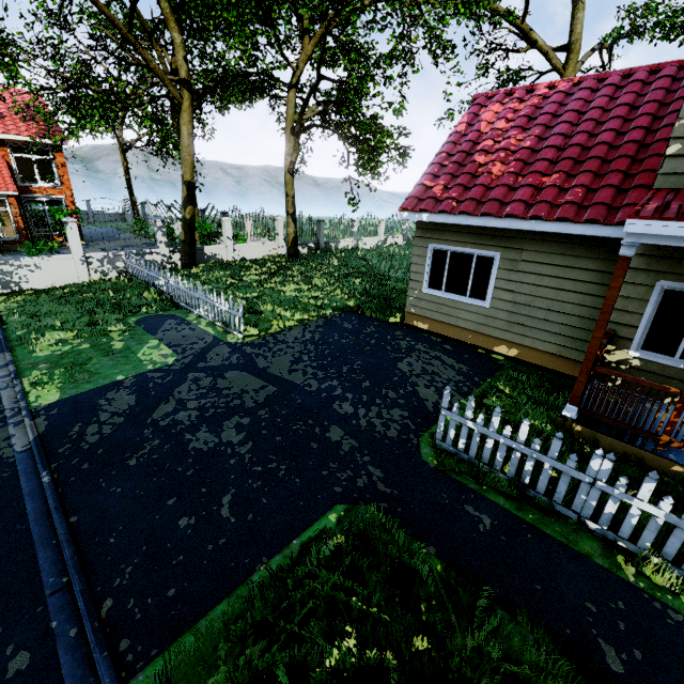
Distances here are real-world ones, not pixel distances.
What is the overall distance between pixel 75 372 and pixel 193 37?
58.8 feet

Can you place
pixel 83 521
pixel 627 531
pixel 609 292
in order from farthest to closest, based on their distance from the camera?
1. pixel 609 292
2. pixel 83 521
3. pixel 627 531

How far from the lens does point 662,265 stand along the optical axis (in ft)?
18.9

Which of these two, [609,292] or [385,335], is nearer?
[609,292]

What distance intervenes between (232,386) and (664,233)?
23.5 ft

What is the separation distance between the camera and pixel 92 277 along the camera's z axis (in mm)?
14359

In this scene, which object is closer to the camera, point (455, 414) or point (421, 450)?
point (455, 414)

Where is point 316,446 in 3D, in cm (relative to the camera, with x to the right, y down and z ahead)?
(-40, 165, 541)

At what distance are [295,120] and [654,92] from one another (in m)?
13.5

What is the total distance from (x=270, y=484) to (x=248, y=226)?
2046 centimetres

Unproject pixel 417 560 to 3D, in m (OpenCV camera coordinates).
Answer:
(0.83, 2.41, 3.77)

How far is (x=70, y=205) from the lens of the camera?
76.8 ft

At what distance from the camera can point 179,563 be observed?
3.70 m

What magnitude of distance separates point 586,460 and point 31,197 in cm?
3101

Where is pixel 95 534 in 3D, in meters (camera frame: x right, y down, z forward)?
(-2.88, 2.26, 4.00)

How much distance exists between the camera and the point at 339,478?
4812 mm

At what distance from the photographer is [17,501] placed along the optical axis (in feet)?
14.4

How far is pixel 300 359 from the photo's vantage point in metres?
8.17

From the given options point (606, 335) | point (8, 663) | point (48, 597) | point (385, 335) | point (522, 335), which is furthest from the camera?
point (385, 335)

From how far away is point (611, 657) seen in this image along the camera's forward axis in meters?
3.02

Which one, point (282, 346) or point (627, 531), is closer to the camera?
point (627, 531)

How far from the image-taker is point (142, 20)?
57.6ft

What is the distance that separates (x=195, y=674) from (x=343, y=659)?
1.22m
